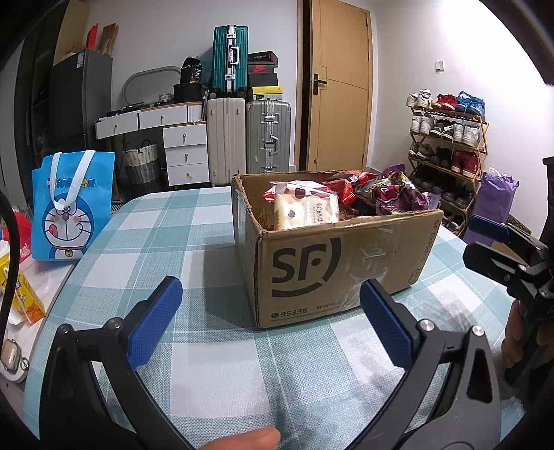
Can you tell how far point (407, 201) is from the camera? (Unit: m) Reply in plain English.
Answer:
In this image, the depth of point (407, 201) is roughly 0.26 m.
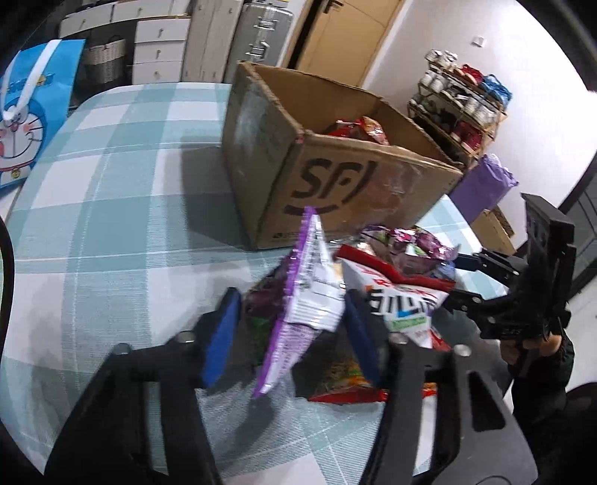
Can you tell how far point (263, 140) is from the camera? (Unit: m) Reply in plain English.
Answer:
In this image, the depth of point (263, 140) is roughly 0.18 m.
